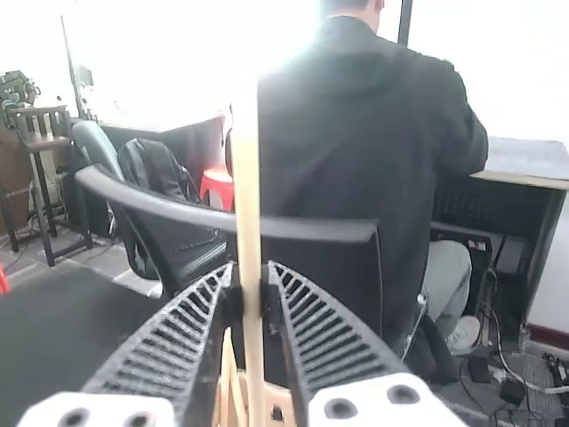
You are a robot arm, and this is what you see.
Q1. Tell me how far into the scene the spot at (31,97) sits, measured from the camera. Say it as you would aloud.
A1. One hundred eighty-four centimetres.

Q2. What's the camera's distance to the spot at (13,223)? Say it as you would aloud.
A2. One hundred eighty-eight centimetres.

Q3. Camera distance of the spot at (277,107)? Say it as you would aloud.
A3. Fifty-three centimetres.

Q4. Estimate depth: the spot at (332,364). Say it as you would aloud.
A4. Nine centimetres.

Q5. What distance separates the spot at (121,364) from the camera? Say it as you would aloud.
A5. Eight centimetres.

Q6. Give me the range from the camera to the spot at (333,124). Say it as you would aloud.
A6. Fifty-two centimetres.

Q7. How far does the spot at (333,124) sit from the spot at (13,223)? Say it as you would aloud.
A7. One hundred eighty-eight centimetres.

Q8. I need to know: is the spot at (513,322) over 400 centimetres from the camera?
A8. No.

